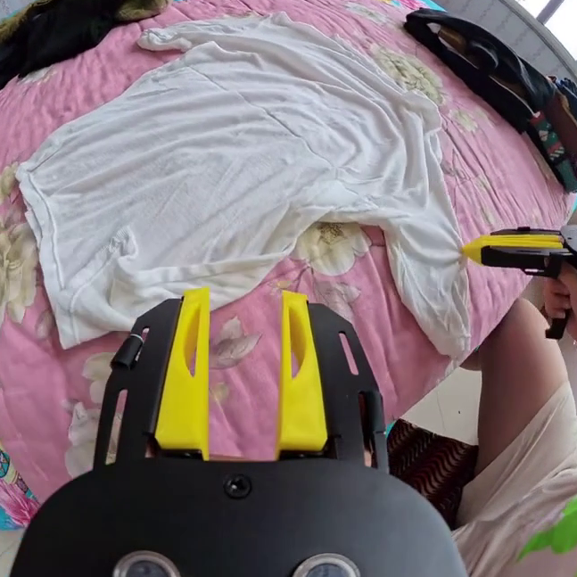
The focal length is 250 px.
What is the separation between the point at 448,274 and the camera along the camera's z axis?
11.00 inches

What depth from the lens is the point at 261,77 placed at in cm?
27.4

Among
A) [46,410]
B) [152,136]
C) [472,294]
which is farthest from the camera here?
[472,294]

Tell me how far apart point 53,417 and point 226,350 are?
191 millimetres

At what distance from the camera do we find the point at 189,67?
0.251m

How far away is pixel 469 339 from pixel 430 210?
177mm

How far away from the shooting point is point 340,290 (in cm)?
24.2

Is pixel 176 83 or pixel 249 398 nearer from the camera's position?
pixel 249 398

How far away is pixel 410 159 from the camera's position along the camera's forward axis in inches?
11.90

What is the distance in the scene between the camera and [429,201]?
0.295 meters

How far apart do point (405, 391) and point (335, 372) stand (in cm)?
22.8

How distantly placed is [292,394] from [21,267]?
1.004 feet

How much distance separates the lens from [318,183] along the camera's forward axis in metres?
0.244

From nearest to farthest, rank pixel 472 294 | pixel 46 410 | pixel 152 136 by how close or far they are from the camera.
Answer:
pixel 46 410 < pixel 152 136 < pixel 472 294

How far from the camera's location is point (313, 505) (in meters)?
0.044

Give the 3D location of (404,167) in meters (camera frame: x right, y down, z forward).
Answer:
(0.158, -0.157, 0.295)

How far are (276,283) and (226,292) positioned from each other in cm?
4.7

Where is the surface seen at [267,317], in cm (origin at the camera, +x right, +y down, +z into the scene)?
(-1.9, 2.5, 22.2)

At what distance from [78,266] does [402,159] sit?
401mm

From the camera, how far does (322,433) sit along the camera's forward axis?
65mm

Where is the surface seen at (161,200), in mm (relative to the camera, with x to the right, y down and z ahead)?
(-118, -85, 210)
